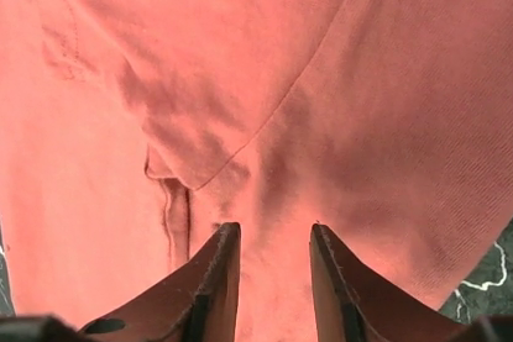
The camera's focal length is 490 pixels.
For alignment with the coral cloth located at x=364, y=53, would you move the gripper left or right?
right
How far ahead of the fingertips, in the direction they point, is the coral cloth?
23 millimeters
